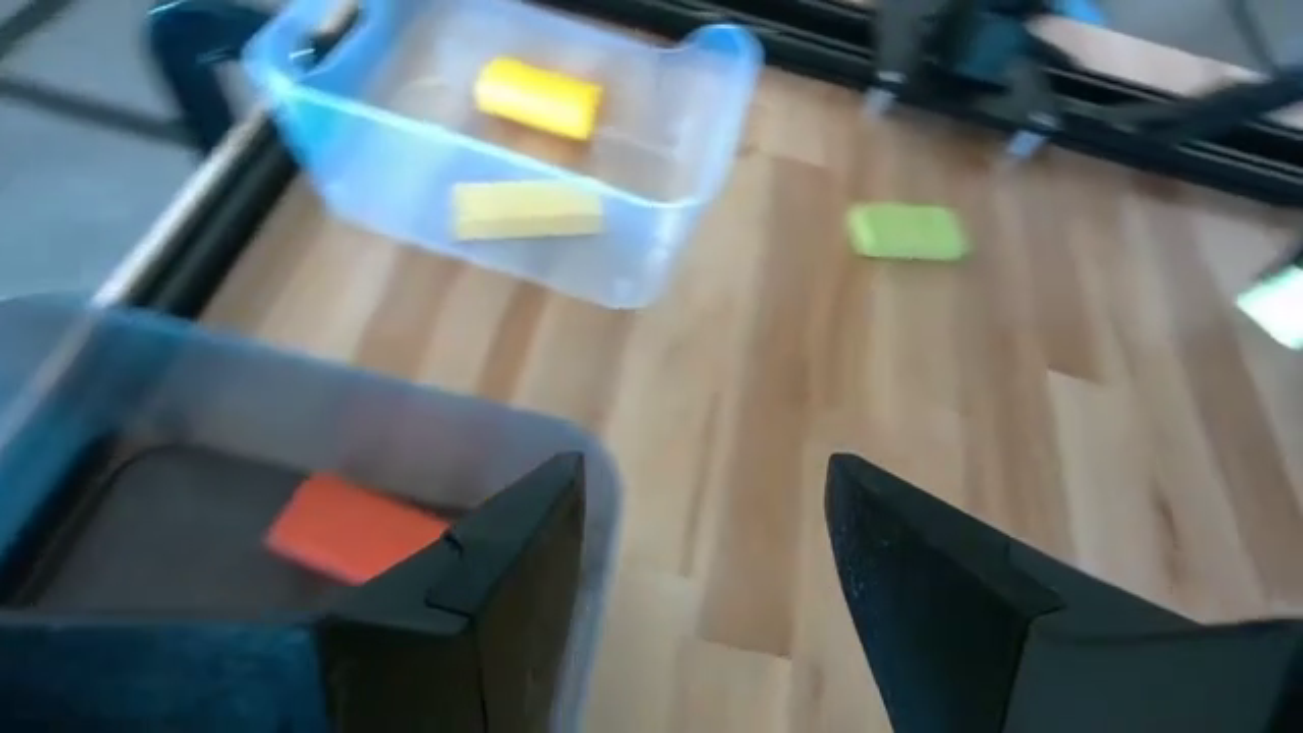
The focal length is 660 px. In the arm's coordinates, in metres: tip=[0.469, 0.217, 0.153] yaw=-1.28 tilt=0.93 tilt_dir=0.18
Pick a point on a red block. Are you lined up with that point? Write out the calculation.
Red block: pixel (349, 524)
Spot straight below the gripper: (623, 662)
Error right in the image ≈ -0.103 m
Error up in the image ≈ 0.040 m
Image right, in the arm's axes = (cos(yaw), sin(yaw)) = (cos(-1.28), sin(-1.28)) = (0.287, -0.958)
Image up, in the arm's axes = (-sin(yaw), cos(yaw)) = (0.958, 0.287)
Move = error right · image right + error up · image up = -0.103 · (0.287, -0.958) + 0.040 · (0.958, 0.287) = (0.009, 0.110) m
Goal = tip + move = (0.469, 0.217) + (0.009, 0.110) = (0.478, 0.327) m
Distance to move = √(0.009² + 0.110²) = 0.110 m
Lined up (within 0.02 m)? 0.110 ≥ 0.02, so no
